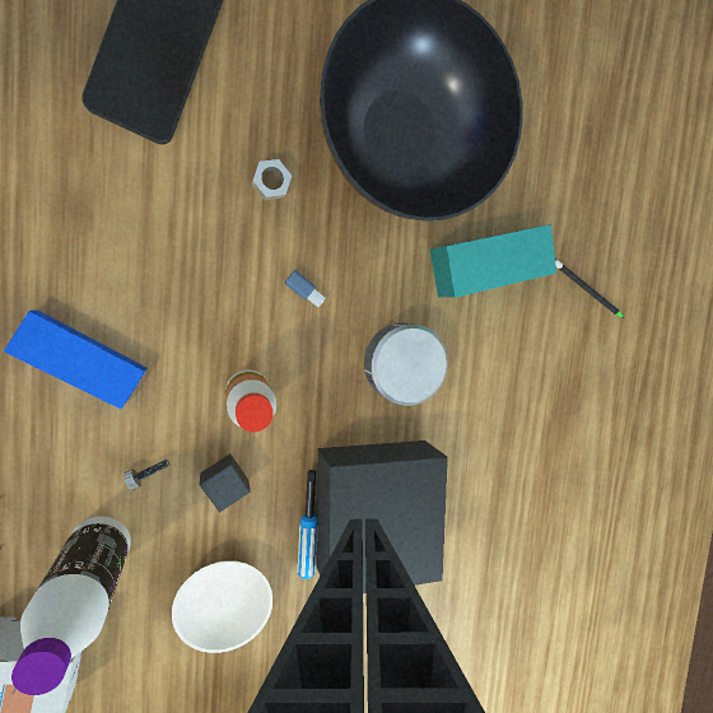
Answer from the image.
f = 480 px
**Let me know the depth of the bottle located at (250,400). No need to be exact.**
about 15 in

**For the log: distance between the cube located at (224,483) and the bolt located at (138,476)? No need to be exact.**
about 3 in

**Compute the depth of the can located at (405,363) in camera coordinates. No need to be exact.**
about 19 in

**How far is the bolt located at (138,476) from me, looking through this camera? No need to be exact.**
about 18 in

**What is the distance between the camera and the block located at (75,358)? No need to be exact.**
about 16 in

